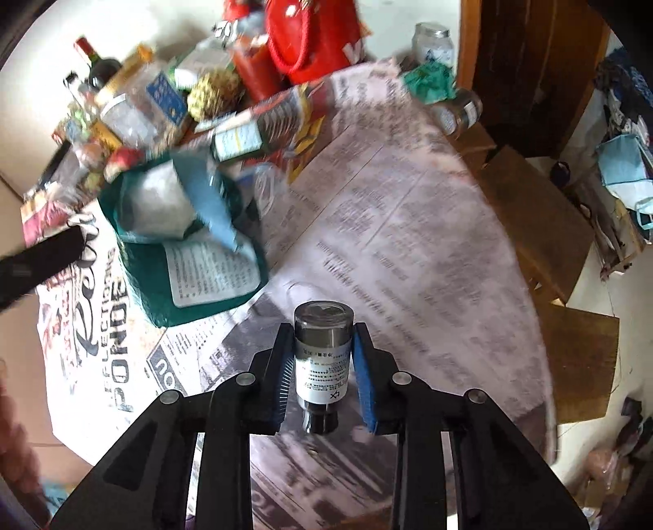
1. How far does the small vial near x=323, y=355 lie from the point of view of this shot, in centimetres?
10.9 centimetres
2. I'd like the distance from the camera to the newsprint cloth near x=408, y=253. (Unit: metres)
0.165 metres
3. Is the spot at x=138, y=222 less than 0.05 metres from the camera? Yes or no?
no
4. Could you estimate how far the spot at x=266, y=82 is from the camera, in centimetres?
26.6 centimetres
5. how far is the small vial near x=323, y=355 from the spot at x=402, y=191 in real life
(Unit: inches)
5.5 inches
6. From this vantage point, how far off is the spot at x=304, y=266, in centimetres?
18.1 centimetres
